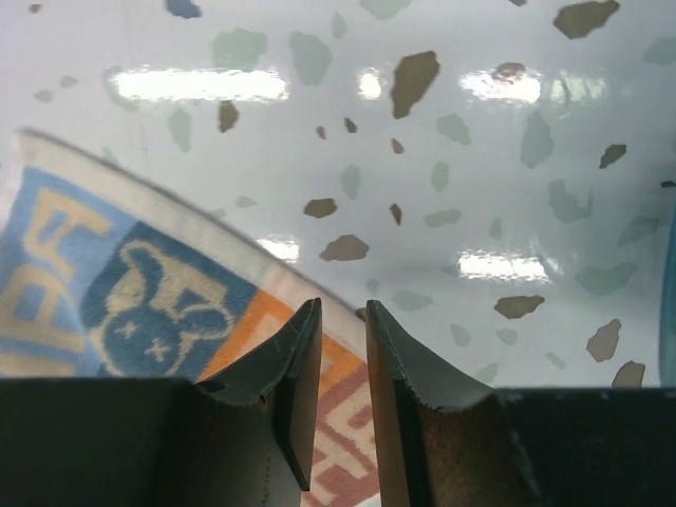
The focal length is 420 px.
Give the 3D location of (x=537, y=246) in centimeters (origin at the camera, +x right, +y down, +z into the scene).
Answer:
(7.6, -0.5, 16.5)

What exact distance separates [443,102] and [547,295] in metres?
0.089

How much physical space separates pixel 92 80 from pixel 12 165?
0.061 meters

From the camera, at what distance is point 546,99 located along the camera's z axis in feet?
0.480

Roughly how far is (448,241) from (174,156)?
12.0 centimetres

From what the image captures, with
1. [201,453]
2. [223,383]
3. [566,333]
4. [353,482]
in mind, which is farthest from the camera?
[353,482]

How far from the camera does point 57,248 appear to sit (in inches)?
7.92

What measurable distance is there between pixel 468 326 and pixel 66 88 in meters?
0.199

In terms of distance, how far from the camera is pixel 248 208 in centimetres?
17.8

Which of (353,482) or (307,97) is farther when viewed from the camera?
(353,482)

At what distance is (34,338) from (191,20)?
188 millimetres

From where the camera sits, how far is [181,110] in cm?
16.8

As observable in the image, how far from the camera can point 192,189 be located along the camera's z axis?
17.9cm

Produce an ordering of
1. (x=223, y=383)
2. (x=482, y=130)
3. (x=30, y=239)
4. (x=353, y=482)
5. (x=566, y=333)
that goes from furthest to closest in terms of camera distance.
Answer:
(x=353, y=482) > (x=30, y=239) > (x=566, y=333) > (x=482, y=130) > (x=223, y=383)

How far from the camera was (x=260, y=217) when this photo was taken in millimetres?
179

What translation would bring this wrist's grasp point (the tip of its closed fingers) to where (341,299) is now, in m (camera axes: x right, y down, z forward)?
(-0.001, 0.000, 0.038)

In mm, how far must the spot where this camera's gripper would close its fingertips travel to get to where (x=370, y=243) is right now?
38

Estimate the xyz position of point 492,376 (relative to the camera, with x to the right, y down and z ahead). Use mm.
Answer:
(67, 53, 189)

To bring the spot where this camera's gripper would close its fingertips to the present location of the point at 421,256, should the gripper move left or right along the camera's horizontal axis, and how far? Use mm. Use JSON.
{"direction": "right", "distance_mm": 33}

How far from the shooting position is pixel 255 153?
0.169 metres

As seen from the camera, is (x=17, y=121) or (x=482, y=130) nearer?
(x=482, y=130)

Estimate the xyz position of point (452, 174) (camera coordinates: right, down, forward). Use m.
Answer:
(0.041, -0.033, 0.160)

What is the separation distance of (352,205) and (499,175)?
0.191 feet

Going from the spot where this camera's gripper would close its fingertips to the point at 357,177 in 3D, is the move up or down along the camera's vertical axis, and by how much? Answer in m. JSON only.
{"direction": "up", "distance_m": 0.051}

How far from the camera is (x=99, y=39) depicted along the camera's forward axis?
0.163m

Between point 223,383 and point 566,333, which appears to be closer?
point 223,383

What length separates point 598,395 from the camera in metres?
0.033
